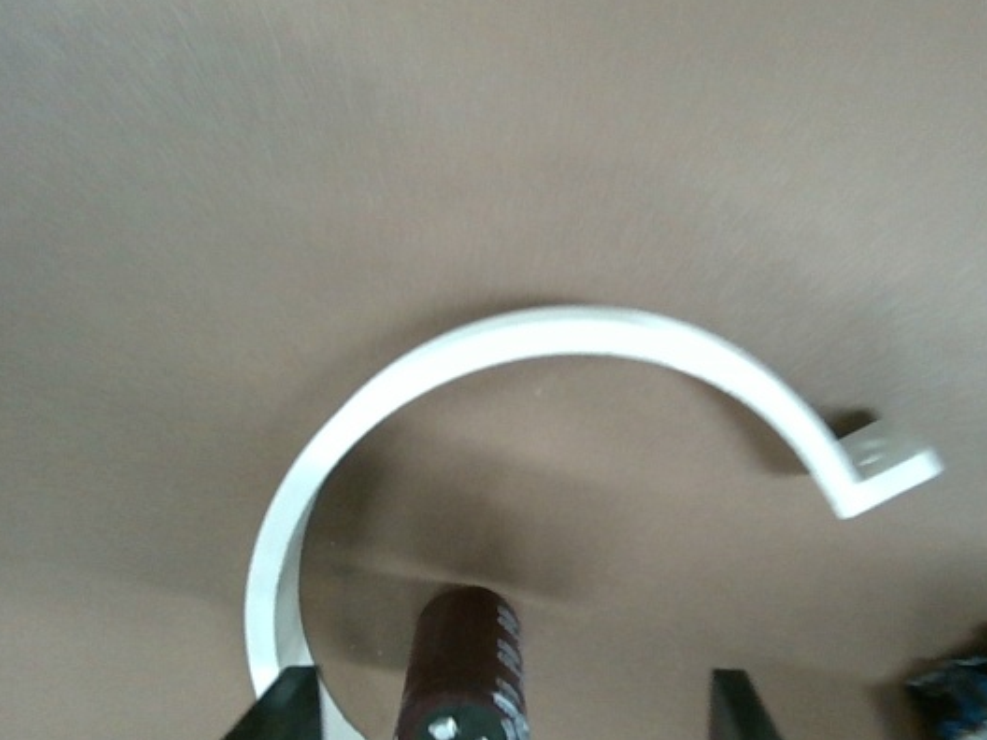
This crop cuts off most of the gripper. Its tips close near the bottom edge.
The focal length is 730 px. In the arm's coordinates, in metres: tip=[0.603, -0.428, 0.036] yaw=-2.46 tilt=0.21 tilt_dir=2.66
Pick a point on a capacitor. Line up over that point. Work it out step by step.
Capacitor: at (464, 690)
Spot straight below the gripper: (515, 719)
Offset right in the image ≈ -0.011 m
Offset up in the image ≈ 0.012 m
Image right, in the arm's axes = (cos(yaw), sin(yaw)) = (cos(-2.46), sin(-2.46)) = (-0.777, -0.630)
Image up, in the arm's axes = (-sin(yaw), cos(yaw)) = (0.630, -0.777)
Move = offset right × image right + offset up × image up = -0.011 × (-0.777, -0.630) + 0.012 × (0.630, -0.777) = (0.016, -0.002) m
Goal = tip + move = (0.603, -0.428) + (0.016, -0.002) = (0.619, -0.430) m
Length of the move = √(0.016² + (-0.002)²) = 0.016 m
Lined up before moving (within 0.02 m)? 0.016 < 0.02, so yes
